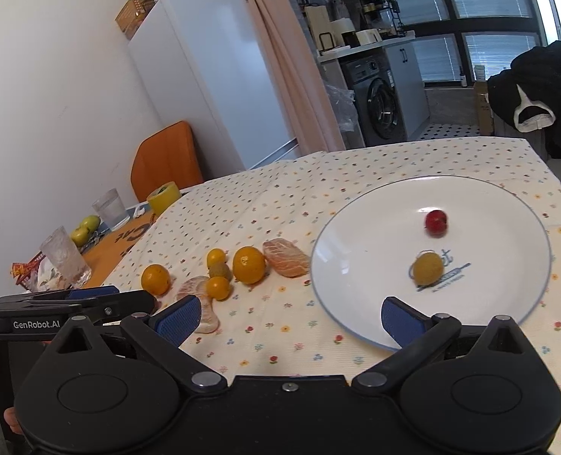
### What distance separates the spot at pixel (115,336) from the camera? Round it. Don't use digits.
seven centimetres

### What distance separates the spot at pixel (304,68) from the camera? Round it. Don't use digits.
one hundred thirteen centimetres

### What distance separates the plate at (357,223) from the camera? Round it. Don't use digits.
twenty-eight centimetres

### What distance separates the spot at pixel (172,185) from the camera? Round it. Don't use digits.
sixty-two centimetres

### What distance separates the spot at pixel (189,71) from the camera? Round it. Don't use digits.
ninety-three centimetres

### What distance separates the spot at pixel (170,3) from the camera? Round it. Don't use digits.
seventy-five centimetres

